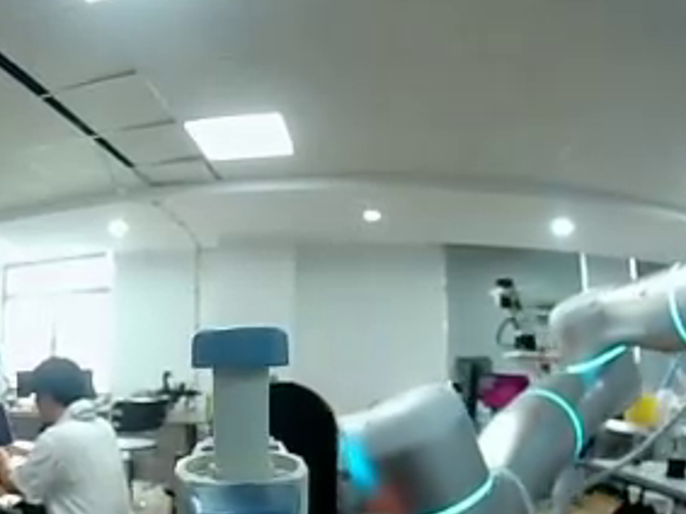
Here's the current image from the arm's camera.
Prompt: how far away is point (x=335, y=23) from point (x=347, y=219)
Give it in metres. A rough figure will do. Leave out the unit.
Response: 2.7

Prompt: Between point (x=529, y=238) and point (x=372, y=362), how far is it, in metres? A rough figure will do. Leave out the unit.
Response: 2.1

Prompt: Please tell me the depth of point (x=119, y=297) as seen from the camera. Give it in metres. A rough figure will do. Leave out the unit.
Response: 5.2

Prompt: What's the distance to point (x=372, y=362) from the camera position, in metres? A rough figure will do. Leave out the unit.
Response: 5.2

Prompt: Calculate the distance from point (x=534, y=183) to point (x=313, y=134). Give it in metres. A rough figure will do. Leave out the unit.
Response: 1.9

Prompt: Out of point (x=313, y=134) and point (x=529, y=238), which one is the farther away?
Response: point (x=529, y=238)

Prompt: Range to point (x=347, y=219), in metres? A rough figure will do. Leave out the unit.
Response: 4.8

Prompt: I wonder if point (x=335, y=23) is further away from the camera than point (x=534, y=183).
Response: nope

